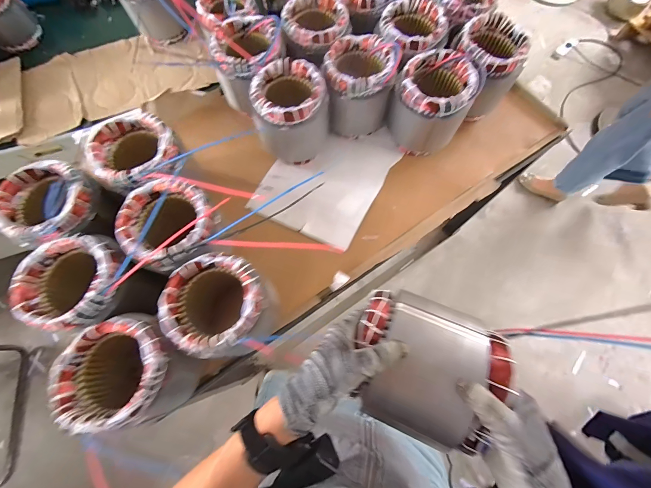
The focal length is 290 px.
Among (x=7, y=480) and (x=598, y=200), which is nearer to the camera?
(x=7, y=480)

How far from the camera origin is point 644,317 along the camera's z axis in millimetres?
1327

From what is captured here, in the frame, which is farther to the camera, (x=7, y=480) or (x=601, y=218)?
(x=601, y=218)

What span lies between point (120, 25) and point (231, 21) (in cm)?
69.9

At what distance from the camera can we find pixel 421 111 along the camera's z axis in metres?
0.558

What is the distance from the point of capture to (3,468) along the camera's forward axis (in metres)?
1.071

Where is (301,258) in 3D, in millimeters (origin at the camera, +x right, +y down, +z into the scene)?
(-51, 32, 616)

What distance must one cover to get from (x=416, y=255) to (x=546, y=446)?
3.315 feet

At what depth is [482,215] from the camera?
152.0cm

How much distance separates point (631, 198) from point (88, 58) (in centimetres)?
219.2

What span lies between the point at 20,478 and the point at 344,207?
1.607 m

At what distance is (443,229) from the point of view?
47.92 inches

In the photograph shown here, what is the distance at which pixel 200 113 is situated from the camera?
72.3cm

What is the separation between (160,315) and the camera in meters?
0.409

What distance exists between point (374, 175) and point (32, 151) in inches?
37.80

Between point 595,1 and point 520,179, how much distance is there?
57.22 inches

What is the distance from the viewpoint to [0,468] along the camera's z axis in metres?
1.075

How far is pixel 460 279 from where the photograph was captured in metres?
1.337

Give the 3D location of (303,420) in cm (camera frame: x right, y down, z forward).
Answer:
(-2.0, 16.4, 26.6)

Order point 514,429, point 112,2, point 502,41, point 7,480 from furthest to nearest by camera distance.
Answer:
point 7,480, point 112,2, point 502,41, point 514,429

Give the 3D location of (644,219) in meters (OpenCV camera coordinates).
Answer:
(1.665, -0.130, 1.496)

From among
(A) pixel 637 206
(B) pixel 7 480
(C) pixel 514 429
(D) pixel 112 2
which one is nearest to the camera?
(C) pixel 514 429

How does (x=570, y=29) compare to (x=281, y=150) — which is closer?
(x=281, y=150)
